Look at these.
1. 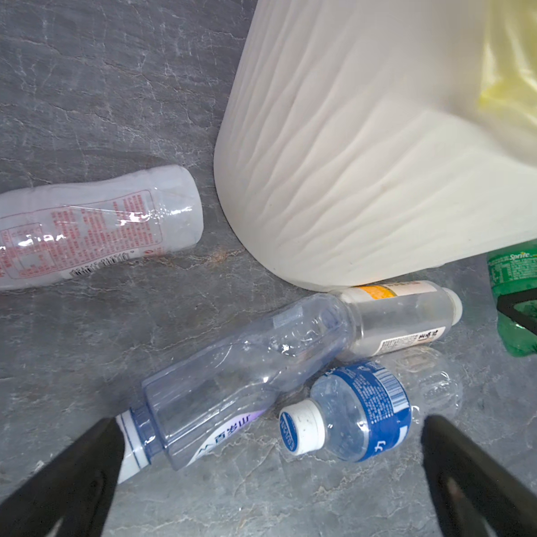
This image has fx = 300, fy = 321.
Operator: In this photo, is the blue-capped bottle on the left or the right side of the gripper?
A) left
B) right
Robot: B) right
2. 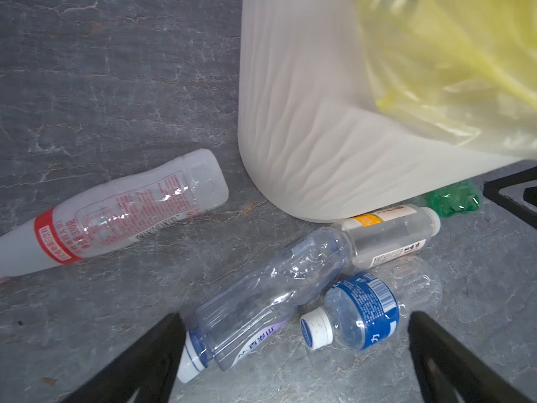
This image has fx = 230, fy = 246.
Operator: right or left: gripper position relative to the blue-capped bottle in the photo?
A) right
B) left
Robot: B) left
